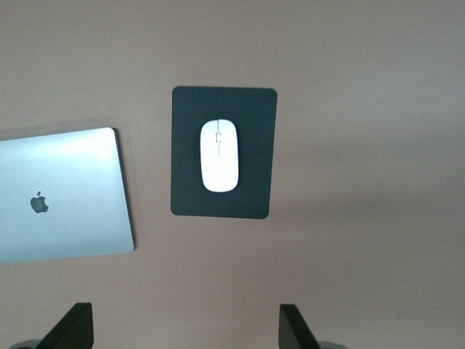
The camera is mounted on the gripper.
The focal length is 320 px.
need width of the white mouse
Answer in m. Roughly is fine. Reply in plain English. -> The real width of the white mouse is roughly 0.06 m.
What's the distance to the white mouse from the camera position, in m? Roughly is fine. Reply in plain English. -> The camera depth at the white mouse is 0.49 m.
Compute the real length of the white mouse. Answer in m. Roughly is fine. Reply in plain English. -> The physical length of the white mouse comes to roughly 0.11 m.
